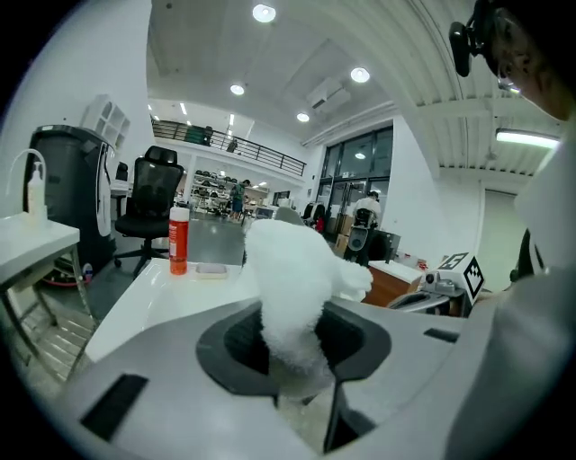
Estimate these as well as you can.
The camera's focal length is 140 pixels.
the spot at pixel [266, 145] distance from lens ... 19ft
the spot at pixel [355, 129] camera depth ... 14ft
sensor-to-spot at pixel [174, 211] distance ... 1ft
the spot at pixel [351, 175]–the spot at pixel [355, 129] distance ... 6ft
